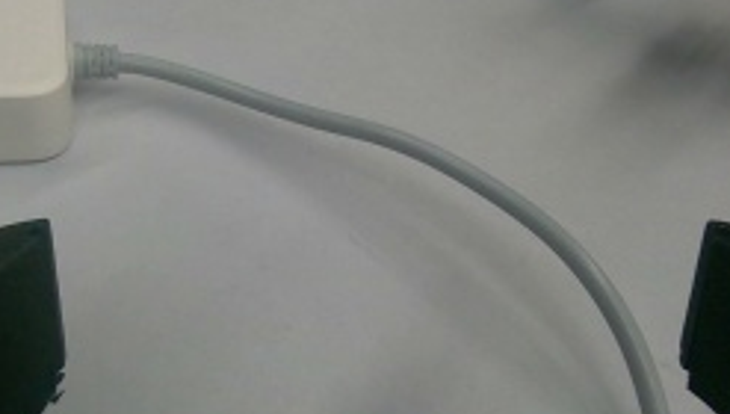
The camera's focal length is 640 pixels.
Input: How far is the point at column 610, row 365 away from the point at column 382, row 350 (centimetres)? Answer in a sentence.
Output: The segment joining the point at column 610, row 365 and the point at column 382, row 350 has a length of 7.6 centimetres.
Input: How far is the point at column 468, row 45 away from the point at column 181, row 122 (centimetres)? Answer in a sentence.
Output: The segment joining the point at column 468, row 45 and the point at column 181, row 122 has a length of 16.2 centimetres.
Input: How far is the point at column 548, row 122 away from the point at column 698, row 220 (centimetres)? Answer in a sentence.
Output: The segment joining the point at column 548, row 122 and the point at column 698, row 220 has a length of 7.5 centimetres.
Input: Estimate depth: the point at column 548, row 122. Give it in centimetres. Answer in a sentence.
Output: The z-distance from the camera to the point at column 548, row 122 is 30.1 centimetres.
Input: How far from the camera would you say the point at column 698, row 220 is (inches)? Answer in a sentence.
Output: The point at column 698, row 220 is at a depth of 11.1 inches.
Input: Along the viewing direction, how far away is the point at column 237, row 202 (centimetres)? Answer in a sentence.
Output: Looking through the camera, the point at column 237, row 202 is about 21.7 centimetres away.
